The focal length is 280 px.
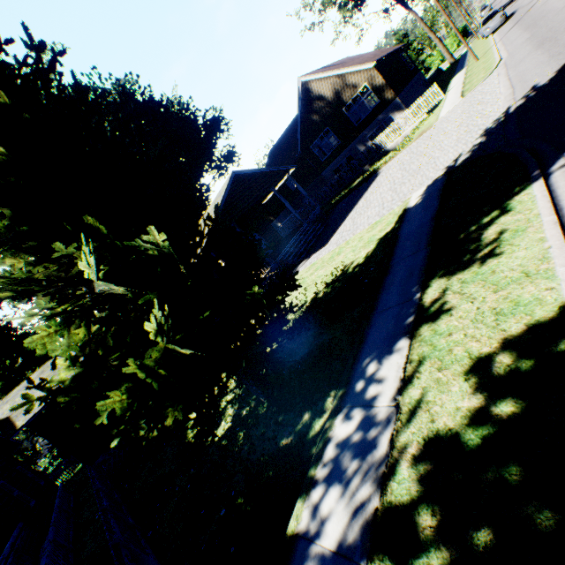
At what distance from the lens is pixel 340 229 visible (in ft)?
50.1

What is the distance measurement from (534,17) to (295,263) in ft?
71.4

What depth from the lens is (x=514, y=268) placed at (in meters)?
4.10

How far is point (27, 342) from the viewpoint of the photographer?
3812 millimetres

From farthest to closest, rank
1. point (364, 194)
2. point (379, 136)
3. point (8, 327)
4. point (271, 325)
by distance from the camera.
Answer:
point (8, 327)
point (379, 136)
point (364, 194)
point (271, 325)

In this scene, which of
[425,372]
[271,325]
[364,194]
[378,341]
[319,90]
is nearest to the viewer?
[425,372]

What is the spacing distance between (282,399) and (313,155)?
3018 centimetres

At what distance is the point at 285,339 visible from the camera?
9.42 m

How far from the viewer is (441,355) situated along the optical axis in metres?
3.95

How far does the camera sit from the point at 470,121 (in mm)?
11328

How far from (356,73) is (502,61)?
12847mm

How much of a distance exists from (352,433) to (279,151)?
143 ft

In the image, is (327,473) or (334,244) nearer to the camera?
(327,473)

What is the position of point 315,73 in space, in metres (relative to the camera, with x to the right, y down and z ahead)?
(3.10, -19.56, 26.47)

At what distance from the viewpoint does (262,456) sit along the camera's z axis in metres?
5.55

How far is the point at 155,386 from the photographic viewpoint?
4.24 m

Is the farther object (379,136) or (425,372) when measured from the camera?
(379,136)

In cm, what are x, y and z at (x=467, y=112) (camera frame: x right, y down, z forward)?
(834, -767, 1274)

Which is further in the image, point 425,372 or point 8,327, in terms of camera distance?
point 8,327

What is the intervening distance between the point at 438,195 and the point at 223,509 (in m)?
9.28

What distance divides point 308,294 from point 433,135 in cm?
1132

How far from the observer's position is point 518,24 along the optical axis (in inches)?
809

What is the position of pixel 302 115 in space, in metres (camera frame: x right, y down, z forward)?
(2.05, -17.30, 29.22)
